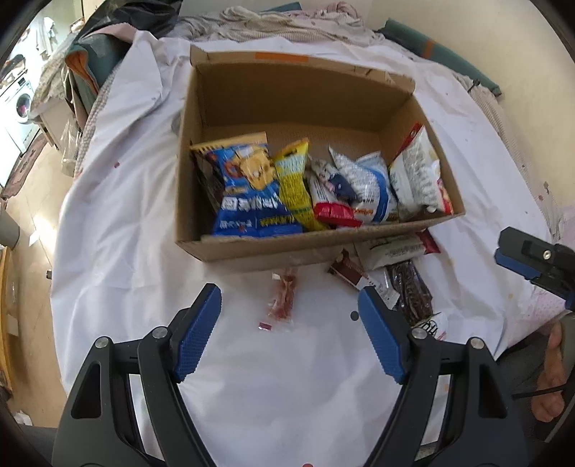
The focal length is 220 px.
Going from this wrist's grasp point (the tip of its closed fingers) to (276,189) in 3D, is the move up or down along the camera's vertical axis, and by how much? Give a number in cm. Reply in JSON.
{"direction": "up", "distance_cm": 6.7}

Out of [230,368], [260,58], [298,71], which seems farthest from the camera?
[260,58]

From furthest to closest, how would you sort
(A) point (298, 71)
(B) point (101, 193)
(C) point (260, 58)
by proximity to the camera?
(C) point (260, 58) > (B) point (101, 193) > (A) point (298, 71)

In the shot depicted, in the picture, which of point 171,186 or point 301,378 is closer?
point 301,378

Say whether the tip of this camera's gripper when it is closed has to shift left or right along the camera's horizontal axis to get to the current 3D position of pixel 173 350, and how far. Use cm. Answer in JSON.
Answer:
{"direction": "left", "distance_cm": 4.0}

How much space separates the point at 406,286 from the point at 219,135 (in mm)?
293

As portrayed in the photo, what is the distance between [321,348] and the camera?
0.618 ft

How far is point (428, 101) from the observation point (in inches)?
19.02

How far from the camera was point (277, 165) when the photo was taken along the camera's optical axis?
20.5cm

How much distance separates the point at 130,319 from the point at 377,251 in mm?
278

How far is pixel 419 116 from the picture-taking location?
22.9 centimetres

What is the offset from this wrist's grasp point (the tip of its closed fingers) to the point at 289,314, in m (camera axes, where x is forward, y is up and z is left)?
(0.070, -0.046, -0.001)

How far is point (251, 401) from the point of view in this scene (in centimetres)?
15.5

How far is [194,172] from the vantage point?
0.180 m

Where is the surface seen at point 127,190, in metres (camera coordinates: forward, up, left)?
(0.237, 0.054, 0.218)

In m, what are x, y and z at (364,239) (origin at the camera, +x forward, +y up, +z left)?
(0.215, -0.009, -0.077)

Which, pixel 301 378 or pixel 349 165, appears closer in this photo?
pixel 301 378

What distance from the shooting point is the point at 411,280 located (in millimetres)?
226

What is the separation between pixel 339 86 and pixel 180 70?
15.08 inches

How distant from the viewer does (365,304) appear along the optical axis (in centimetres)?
9.8

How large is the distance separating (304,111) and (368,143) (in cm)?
11.5

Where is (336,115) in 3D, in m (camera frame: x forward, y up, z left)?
(0.275, 0.160, -0.067)

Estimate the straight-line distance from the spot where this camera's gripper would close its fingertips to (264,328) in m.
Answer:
0.086

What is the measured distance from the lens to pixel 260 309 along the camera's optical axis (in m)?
0.200

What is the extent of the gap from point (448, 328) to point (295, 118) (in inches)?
13.41

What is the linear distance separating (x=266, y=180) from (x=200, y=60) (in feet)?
0.502

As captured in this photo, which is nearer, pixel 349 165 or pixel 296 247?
pixel 296 247
